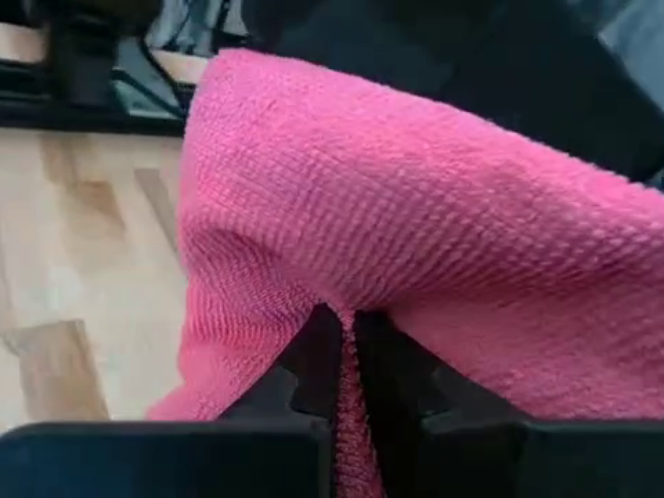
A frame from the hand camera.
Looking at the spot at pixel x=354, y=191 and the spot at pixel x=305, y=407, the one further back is the spot at pixel x=354, y=191.
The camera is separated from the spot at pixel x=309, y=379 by 2.7 in.
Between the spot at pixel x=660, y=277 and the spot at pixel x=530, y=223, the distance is 0.9 in.
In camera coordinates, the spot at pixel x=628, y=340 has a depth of 3.2 in.
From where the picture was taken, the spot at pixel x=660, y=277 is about 3.0 in away.
